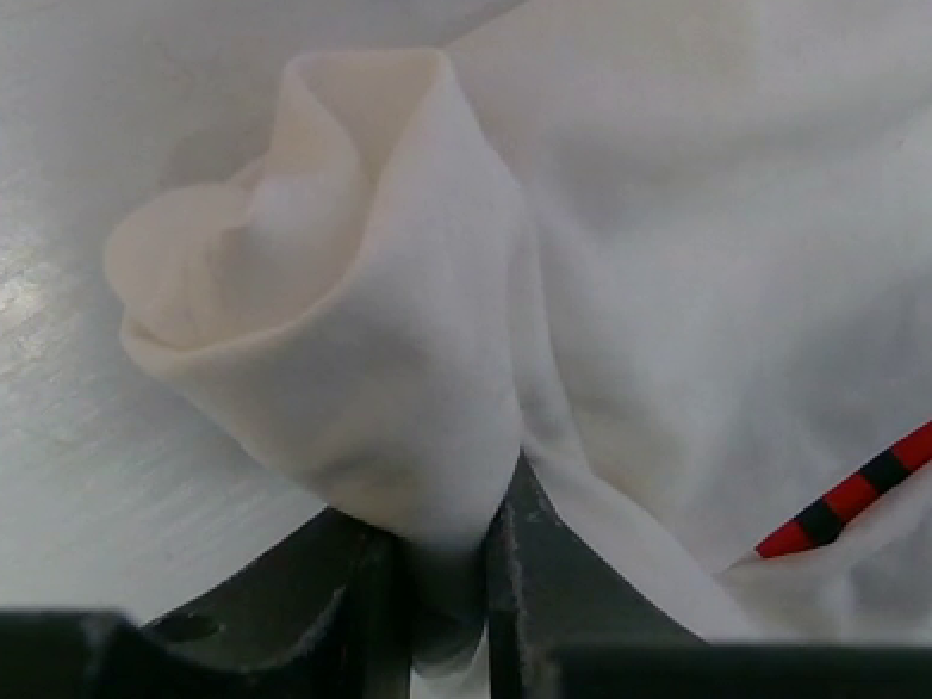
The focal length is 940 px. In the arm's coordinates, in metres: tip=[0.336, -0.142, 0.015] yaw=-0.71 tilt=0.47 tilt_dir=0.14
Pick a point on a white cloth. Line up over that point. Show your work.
White cloth: pixel (723, 211)
Going straight down, the gripper lands at: (447, 437)
Offset right in the picture ≈ 0.045 m
Offset up in the picture ≈ 0.035 m
Picture right, in the arm's axes = (cos(yaw), sin(yaw)) = (cos(-0.71), sin(-0.71)) = (0.758, -0.652)
Picture up, in the arm's axes = (-sin(yaw), cos(yaw)) = (0.652, 0.758)
Move = offset right × picture right + offset up × picture up = 0.045 × (0.758, -0.652) + 0.035 × (0.652, 0.758) = (0.057, -0.003) m
Target = tip + move = (0.336, -0.142) + (0.057, -0.003) = (0.393, -0.145) m
Distance to move = √(0.057² + (-0.003)²) = 0.057 m
Lined up to begin with (within 0.02 m)? 0.057 ≥ 0.02, so no
